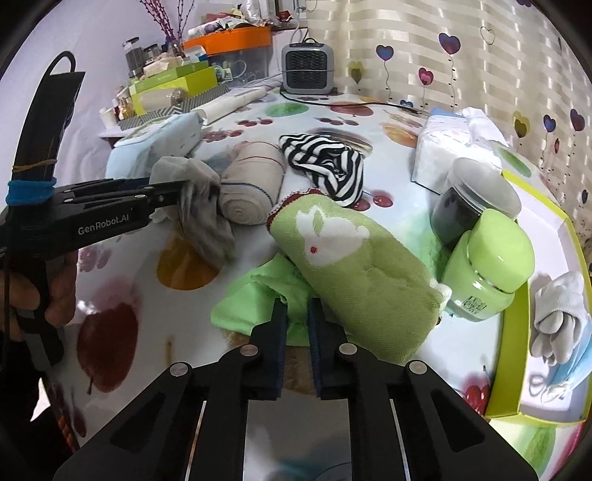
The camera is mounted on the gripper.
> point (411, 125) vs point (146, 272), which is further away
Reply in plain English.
point (411, 125)
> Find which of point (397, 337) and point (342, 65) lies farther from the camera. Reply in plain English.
It's point (342, 65).
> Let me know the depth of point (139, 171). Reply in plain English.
It's 19.8 centimeters away.
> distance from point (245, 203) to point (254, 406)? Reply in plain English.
~13.1 centimeters
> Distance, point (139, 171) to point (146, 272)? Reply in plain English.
roughly 12.0 centimeters
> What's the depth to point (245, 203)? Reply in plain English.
Roughly 15.5 centimeters.
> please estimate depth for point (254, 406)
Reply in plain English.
Close to 10.2 centimeters.
